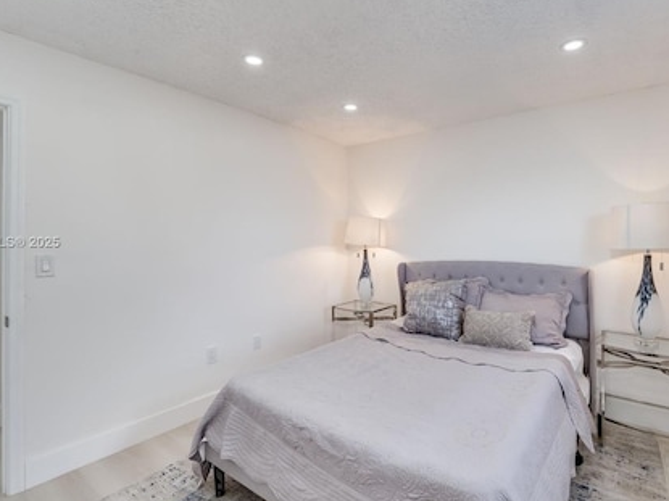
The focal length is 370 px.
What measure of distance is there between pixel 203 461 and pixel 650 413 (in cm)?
293

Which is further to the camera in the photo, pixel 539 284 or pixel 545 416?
pixel 539 284

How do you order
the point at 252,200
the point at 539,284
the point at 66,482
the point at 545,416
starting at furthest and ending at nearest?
1. the point at 252,200
2. the point at 539,284
3. the point at 66,482
4. the point at 545,416

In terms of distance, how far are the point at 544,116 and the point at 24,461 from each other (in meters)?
4.09

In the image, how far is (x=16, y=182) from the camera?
220 cm

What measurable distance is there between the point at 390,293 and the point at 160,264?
218cm

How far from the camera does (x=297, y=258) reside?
12.3ft

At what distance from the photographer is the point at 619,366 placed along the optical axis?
2.27 meters

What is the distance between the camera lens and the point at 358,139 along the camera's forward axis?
3.96 m

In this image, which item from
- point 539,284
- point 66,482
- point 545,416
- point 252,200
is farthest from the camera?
point 252,200

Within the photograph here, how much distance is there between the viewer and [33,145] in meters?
2.25

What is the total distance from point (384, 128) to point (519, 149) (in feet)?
4.11

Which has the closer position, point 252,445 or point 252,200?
point 252,445

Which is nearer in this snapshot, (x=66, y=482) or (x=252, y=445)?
(x=252, y=445)

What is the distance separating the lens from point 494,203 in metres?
3.16

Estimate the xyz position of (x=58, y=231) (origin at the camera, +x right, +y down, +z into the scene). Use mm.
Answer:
(-1588, -119, 2359)

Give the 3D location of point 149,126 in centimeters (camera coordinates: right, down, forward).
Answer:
(-125, -86, 270)

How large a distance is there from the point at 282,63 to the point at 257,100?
0.70 m

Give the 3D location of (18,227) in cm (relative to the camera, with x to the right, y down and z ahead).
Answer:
(-170, -13, 222)

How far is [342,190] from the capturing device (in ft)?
13.9

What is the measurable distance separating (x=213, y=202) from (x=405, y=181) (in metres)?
1.85

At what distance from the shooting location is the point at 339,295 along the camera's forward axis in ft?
13.9

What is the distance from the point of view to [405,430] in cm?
149
